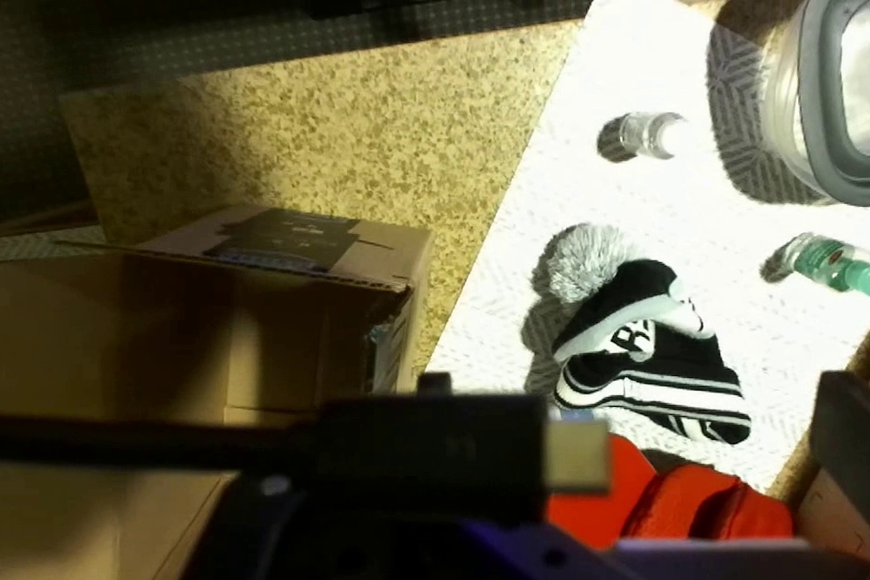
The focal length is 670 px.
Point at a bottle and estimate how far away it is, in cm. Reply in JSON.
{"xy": [822, 258], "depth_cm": 54.3}
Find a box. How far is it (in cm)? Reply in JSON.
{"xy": [236, 321], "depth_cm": 56.3}
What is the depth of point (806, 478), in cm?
66.6
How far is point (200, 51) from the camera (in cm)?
118.4
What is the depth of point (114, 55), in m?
1.17
